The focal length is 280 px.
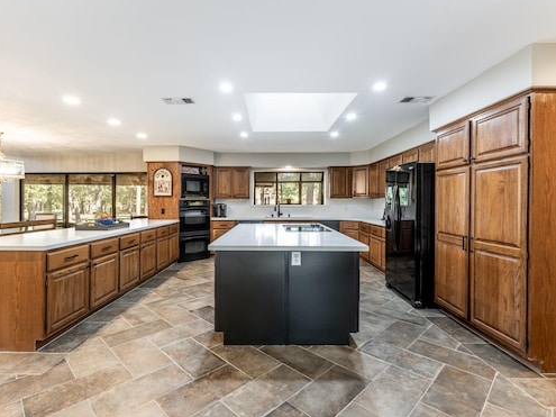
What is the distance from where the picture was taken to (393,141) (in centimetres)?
505

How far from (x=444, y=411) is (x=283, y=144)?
15.6 ft

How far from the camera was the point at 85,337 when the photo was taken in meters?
2.43

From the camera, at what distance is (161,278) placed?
173 inches

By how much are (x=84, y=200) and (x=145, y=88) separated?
5716mm

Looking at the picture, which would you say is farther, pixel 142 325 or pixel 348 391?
pixel 142 325

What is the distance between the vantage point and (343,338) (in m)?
2.43

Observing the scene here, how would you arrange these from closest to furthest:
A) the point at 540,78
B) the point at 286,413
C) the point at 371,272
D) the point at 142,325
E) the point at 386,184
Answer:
the point at 286,413, the point at 540,78, the point at 142,325, the point at 386,184, the point at 371,272

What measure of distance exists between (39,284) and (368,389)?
266cm

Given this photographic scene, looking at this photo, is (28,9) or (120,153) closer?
(28,9)

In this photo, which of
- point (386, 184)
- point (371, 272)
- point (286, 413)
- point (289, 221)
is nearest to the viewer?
point (286, 413)

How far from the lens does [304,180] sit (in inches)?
268

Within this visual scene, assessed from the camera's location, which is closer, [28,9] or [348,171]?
[28,9]

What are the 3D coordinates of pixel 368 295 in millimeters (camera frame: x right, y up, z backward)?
(1199, -1156, -3744)

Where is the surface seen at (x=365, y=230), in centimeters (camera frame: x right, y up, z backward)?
(174, -45, -564)

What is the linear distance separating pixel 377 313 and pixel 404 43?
2625 millimetres

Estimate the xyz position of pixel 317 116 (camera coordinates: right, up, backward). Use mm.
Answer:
(621, 1497, -4541)

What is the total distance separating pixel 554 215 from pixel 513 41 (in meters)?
1.30

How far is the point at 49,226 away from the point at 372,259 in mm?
5922

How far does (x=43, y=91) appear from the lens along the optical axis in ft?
9.33

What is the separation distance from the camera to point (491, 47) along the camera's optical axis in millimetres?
2173

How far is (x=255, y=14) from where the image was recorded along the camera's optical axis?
1.74 m

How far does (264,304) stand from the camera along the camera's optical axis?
7.86 feet
